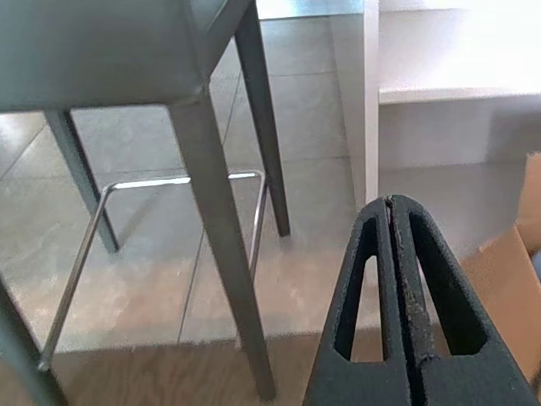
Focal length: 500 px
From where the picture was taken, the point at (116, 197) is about 1366 millimetres away.
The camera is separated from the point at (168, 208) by 1299 millimetres.
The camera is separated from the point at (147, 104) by 526 millimetres.
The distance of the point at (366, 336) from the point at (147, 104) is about 587 millimetres.
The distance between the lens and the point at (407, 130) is 1047 millimetres.
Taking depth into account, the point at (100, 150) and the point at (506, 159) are 1163 millimetres apart.
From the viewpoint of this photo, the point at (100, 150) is 1577 millimetres away.
